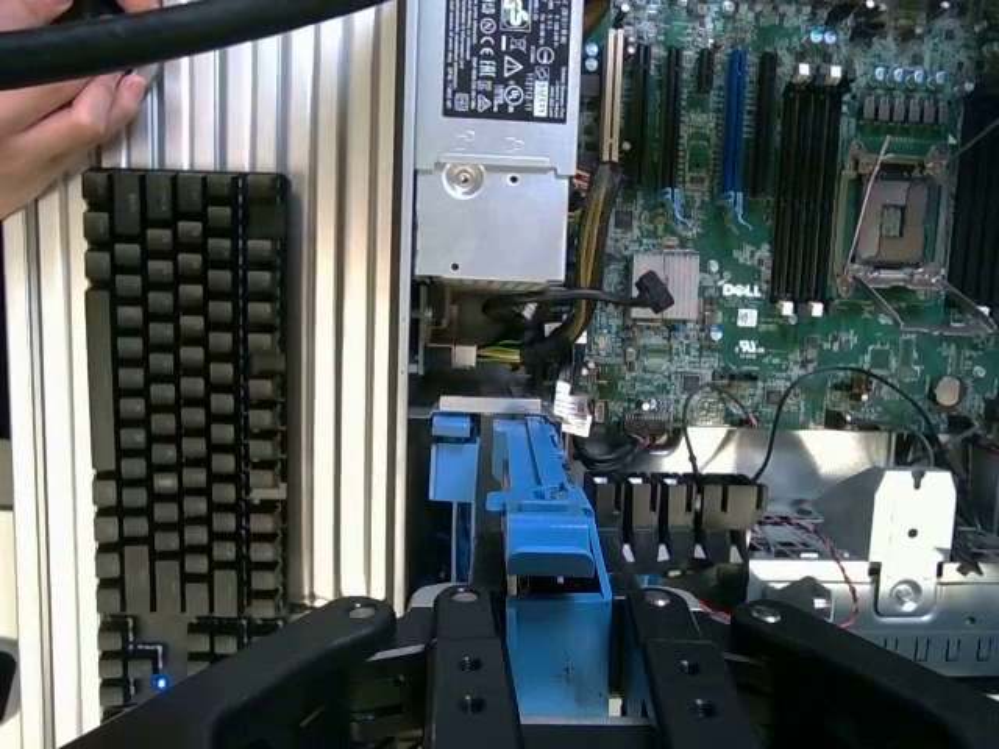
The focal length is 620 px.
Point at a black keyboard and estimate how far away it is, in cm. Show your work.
Position in the image: (189, 248)
Edges: (92, 443), (286, 443)
Size in pixels = 286 − 92 = 194 px
Real size ≈ 12.3 cm
Distance = focal length × real size ÷ size in pixels = 620 × 12.3 ÷ 194 = 39.3 cm
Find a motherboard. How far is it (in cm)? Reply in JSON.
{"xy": [809, 144], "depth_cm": 40.1}
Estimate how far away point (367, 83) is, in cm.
40.5
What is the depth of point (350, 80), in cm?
40.5
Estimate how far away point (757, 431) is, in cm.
42.7
